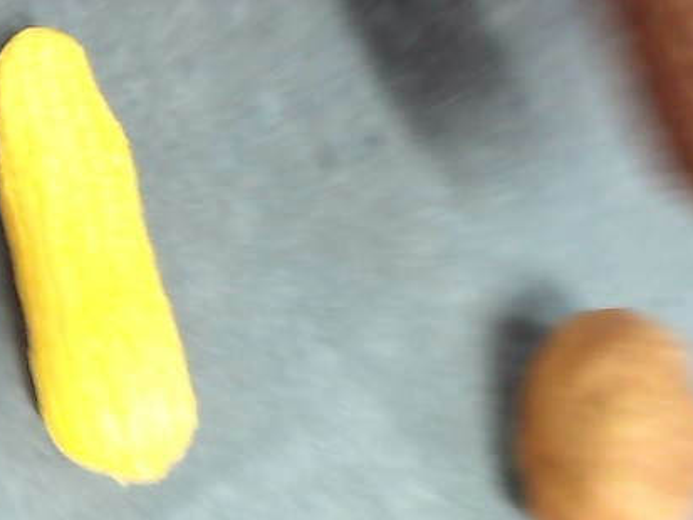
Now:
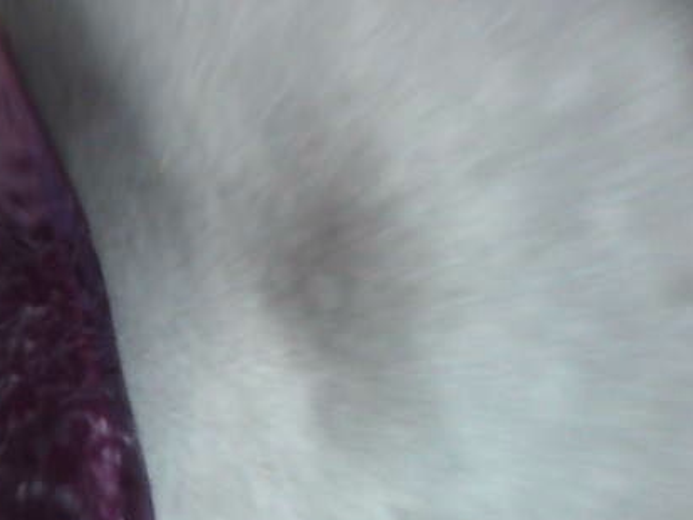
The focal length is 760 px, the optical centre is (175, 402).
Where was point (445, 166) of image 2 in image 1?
[159, 59]
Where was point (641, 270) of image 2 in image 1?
[297, 143]
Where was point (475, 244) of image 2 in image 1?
[185, 114]
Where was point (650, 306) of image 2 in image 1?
[305, 167]
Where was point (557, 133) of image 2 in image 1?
[234, 45]
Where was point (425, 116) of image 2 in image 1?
[142, 22]
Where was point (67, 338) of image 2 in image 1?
out of view
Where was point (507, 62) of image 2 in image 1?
out of view
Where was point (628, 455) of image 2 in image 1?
[300, 269]
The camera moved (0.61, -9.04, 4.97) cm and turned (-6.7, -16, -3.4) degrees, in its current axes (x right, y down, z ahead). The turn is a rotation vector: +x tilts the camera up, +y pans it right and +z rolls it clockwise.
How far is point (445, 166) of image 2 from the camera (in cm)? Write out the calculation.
Match in image 1: (159, 59)
Lens distortion: small
Corrected for the turn = (159, 59) rotated by (6.7, 16, 3.4) degrees = (408, -65)
Shift in y = -65 - 166 = -231 px
Pixels from centre = -65 - 402 = -467 px
Depth = (focal length * move down - pixels from centre * move ahead) / shift = (760 * (-9.04) - (-467) * 4.97) / (-231) = (-6870.4 - (-2320.99)) / (-231) = -4549.41 / (-231) = 19.7 cm
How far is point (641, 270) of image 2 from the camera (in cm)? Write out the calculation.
Match in image 1: (297, 143)
Lens distortion: small
Corrected for the turn = (297, 143) rotated by (6.7, 16, 3.4) degrees = (566, 23)
Shift in y = 23 - 270 = -247 px
Pixels from centre = 23 - 402 = -379 px
Depth = (focal length * move down - pixels from centre * move ahead) / shift = (760 * (-9.04) - (-379) * 4.97) / (-247) = (-6870.4 - (-1883.63)) / (-247) = -4986.77 / (-247) = 20.2 cm
